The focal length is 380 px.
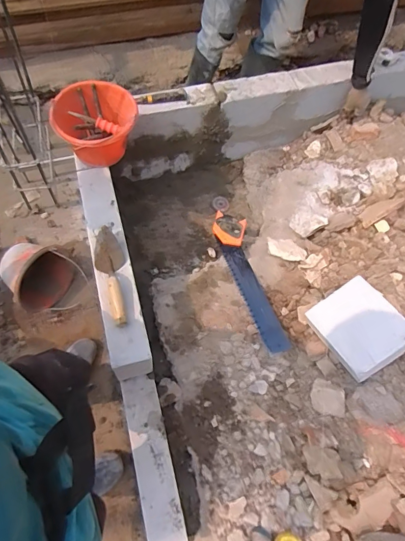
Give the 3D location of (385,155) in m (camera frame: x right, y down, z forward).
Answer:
(0.606, -0.394, 1.317)

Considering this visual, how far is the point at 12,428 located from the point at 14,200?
45.74 inches

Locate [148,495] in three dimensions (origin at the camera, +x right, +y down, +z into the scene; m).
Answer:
(-0.139, 0.542, 0.961)

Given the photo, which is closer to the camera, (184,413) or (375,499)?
(375,499)

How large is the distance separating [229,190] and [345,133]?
18.09 inches

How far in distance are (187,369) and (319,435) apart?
0.374m

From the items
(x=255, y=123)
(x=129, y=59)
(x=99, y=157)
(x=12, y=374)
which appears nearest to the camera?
(x=12, y=374)

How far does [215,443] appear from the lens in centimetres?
107.2

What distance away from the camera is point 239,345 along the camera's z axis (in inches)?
45.75

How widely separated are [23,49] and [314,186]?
1.305 metres

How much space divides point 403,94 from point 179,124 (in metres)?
0.868

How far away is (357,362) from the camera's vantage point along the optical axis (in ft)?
3.181

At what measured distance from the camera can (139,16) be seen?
58.72 inches

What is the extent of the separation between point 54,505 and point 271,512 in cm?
79.2

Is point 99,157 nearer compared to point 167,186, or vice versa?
point 99,157

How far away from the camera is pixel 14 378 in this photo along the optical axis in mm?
537

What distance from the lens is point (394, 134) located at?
1.342 m

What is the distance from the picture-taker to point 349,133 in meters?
1.382

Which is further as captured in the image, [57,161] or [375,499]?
[57,161]

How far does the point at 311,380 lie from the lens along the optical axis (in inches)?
43.17

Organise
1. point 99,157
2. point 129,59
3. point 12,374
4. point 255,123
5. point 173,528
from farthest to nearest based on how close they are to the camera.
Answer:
point 129,59
point 255,123
point 99,157
point 173,528
point 12,374

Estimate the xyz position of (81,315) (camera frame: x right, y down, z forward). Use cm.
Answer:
(-41.4, 14.9, 126.3)

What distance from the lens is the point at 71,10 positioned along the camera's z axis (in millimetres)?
1315
